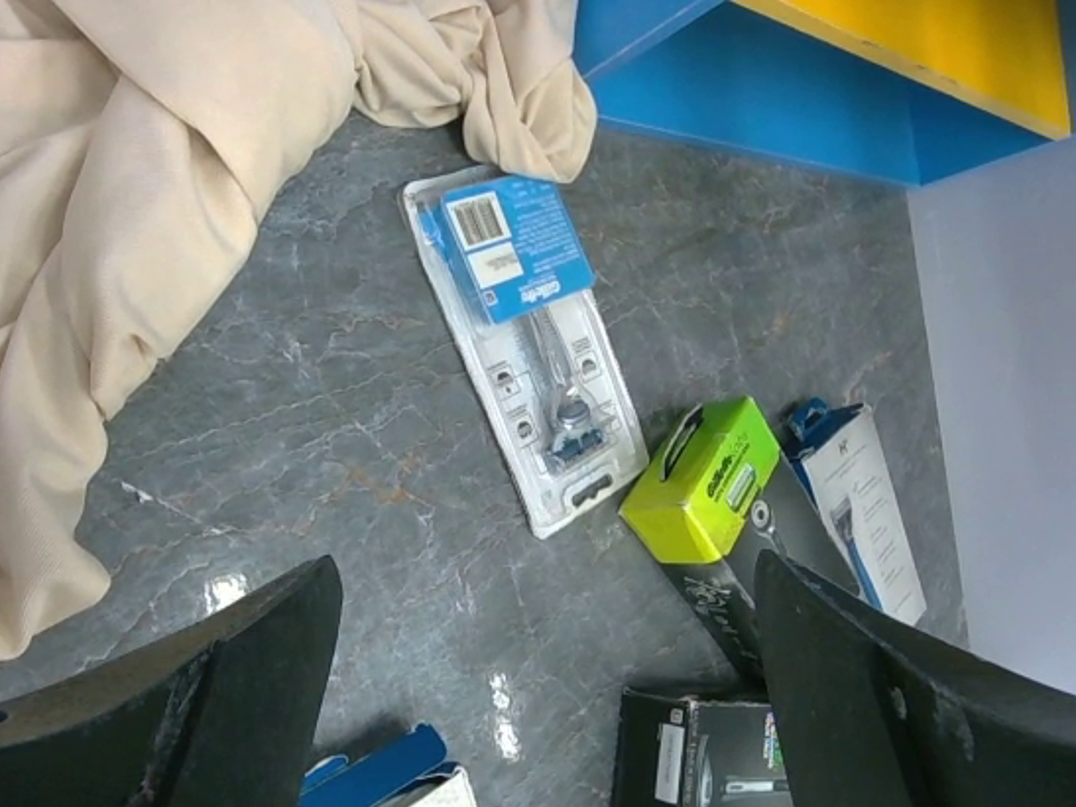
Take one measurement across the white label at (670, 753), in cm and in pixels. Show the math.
Physical size: about 4.1 cm
Endpoints: (666, 801), (673, 725)
Apparent size = sqrt((673 - 666)^2 + (801 - 725)^2) = 76 px
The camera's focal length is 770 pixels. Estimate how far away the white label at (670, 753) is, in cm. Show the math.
Depth = focal length * physical size / apparent size = 770 * 4.1 / 76 = 41.5 cm
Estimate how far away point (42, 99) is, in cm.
27.2
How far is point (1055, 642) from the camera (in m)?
0.767
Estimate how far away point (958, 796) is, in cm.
7.3
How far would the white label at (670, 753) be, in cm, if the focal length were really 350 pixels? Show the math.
Depth = focal length * physical size / apparent size = 350 * 4.1 / 76 = 18.9 cm
